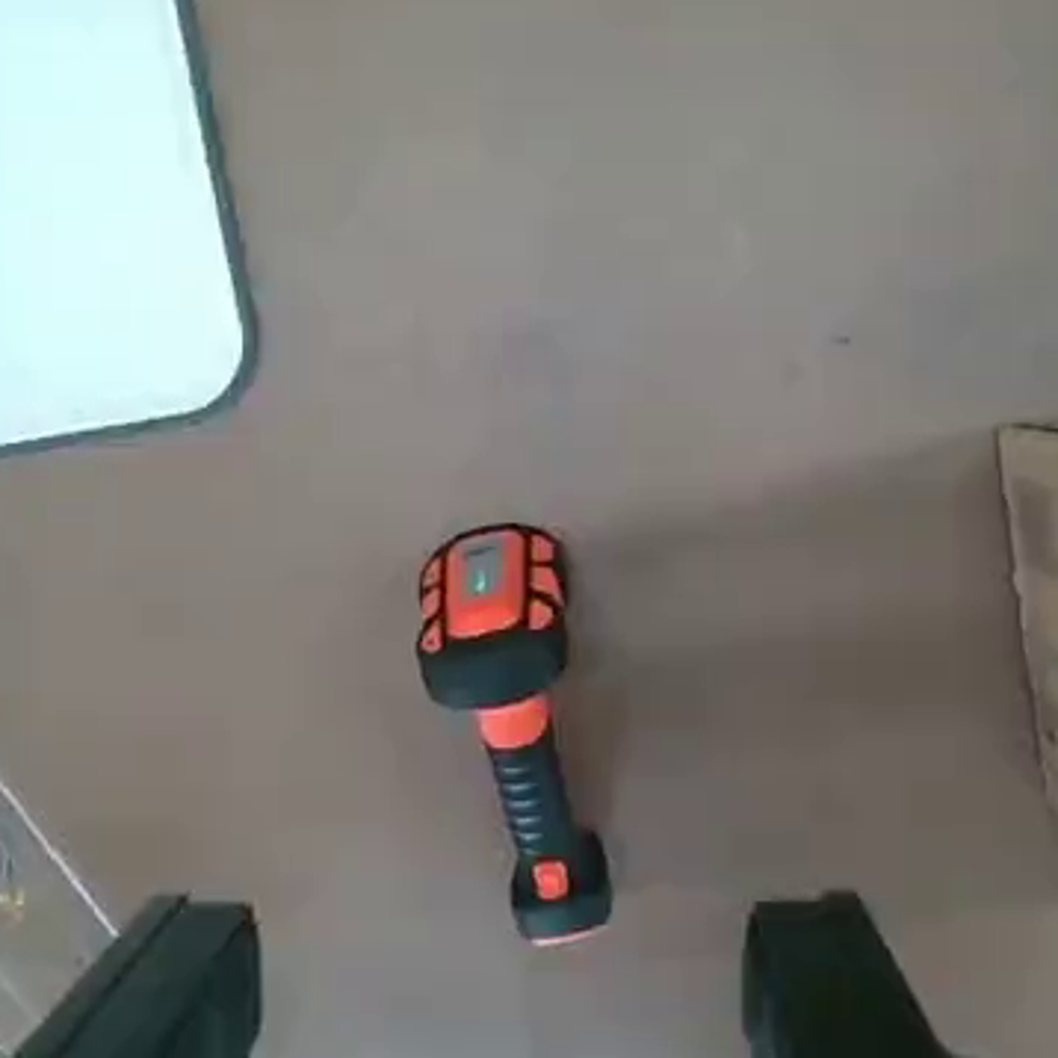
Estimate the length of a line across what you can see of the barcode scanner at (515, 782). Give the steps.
Real size ≈ 20.6 cm
Endpoints: (481, 527), (537, 943)
Apparent size = √((537 − 481)² + (943 − 527)²) = 420 px
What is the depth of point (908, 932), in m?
0.616
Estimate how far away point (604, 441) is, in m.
0.577
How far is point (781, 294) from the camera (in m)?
0.562
